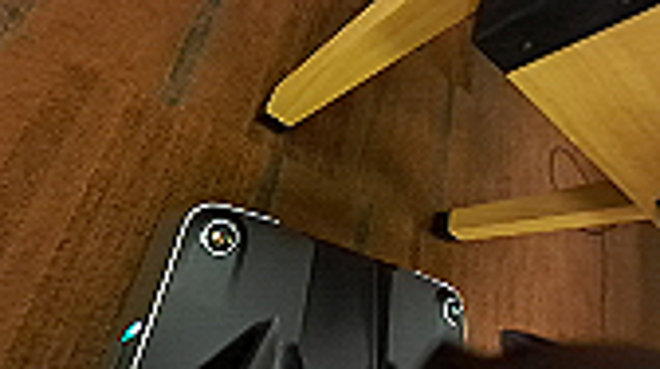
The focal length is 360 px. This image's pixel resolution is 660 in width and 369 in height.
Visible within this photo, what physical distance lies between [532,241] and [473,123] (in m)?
0.592

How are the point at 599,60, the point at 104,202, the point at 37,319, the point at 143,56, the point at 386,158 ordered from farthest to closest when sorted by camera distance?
the point at 386,158 > the point at 143,56 > the point at 104,202 > the point at 37,319 > the point at 599,60

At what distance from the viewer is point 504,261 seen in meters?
1.441

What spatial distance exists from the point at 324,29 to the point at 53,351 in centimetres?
105.1

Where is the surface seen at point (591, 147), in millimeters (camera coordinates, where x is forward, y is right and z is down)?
(393, 288, -41)

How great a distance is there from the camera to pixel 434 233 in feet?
4.072

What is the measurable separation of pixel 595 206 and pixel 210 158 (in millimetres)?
924

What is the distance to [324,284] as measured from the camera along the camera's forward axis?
2.183 ft

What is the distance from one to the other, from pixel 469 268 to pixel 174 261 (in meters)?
1.102

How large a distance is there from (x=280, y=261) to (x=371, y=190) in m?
0.580

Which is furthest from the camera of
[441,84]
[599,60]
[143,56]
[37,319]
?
[441,84]

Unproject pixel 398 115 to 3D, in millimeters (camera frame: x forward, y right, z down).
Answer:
(1264, 244, -244)

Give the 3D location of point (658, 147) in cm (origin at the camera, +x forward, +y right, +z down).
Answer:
(37.0, 34.1, -3.9)

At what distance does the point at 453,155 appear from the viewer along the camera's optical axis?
4.565 feet

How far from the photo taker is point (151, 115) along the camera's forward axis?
0.805m

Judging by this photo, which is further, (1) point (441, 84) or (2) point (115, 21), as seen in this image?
(1) point (441, 84)

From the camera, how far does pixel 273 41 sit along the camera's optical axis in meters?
1.021

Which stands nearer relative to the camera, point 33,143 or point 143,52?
point 33,143

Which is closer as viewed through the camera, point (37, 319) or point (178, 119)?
point (37, 319)

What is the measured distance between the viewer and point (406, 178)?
1222mm

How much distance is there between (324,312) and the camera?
64.4cm

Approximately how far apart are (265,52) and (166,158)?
0.413 metres

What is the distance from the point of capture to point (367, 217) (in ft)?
3.572
